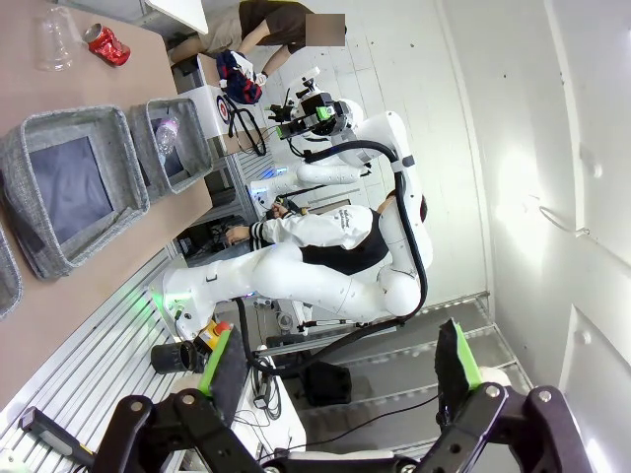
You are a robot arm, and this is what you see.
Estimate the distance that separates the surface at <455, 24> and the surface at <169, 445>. The distance separating the surface at <455, 24> and the surface at <169, 445> is roughly 3.70m.
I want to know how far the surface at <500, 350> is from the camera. Along the camera's viewing axis, the surface at <500, 350> is 3.16m out.
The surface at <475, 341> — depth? Seen from the camera, the surface at <475, 341> lies at a depth of 3.37m.
